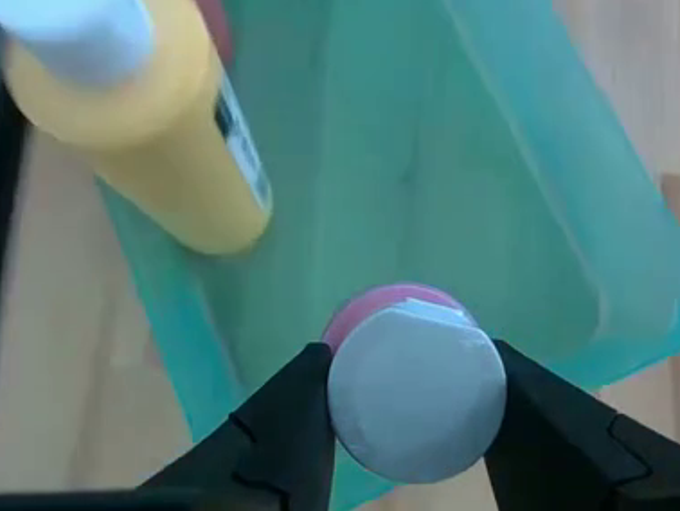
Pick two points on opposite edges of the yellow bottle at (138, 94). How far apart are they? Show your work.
Actual size ~ 4.7 cm
Endpoints: (45, 132), (221, 61)
Size in the image = sqrt((221 - 45)**2 + (132 - 61)**2) = 190 px
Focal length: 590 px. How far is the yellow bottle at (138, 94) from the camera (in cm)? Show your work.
Distance = focal length * actual size / size in the image = 590 * 4.7 / 190 = 14.6 cm
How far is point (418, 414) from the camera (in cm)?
8.7
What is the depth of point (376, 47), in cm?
29.1
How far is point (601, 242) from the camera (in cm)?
27.4
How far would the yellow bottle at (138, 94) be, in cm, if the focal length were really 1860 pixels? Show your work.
Distance = focal length * actual size / size in the image = 1860 * 4.7 / 190 = 46.0 cm
